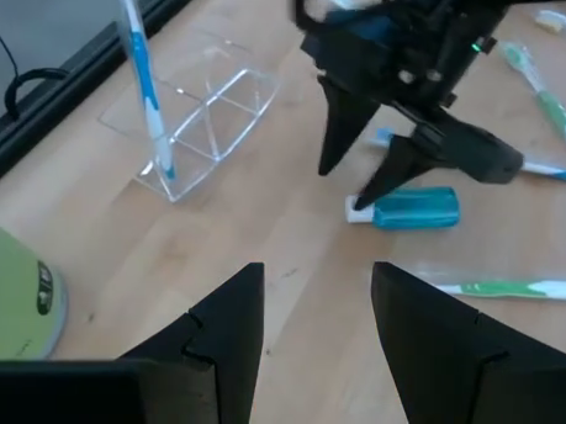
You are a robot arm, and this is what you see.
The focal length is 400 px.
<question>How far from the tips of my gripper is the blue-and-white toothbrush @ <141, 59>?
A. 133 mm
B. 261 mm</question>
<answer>B</answer>
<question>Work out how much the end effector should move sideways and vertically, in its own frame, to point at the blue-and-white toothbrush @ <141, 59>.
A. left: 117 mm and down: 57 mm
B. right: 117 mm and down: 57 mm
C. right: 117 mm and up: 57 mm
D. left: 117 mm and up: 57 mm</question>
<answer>D</answer>
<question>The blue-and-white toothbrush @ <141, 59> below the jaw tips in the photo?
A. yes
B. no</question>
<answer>B</answer>
